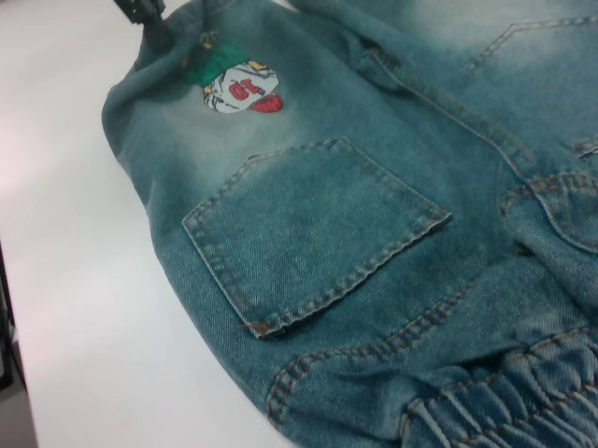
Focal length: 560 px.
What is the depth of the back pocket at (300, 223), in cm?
34.3
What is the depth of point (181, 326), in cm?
30.8
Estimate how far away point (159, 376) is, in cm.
29.0
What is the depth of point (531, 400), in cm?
22.7
